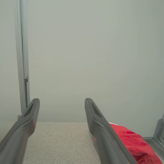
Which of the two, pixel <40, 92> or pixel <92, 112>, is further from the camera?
Farther: pixel <40, 92>
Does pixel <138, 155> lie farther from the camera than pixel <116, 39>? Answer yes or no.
No.
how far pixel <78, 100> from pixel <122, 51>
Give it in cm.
approx 41.8 centimetres
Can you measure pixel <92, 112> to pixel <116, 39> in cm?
Around 74.6 centimetres.
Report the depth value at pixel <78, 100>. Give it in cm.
Approximately 78.5 centimetres.
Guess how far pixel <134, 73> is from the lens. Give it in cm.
81.2 centimetres from the camera.
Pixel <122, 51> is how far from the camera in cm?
Close to 77.1 centimetres.
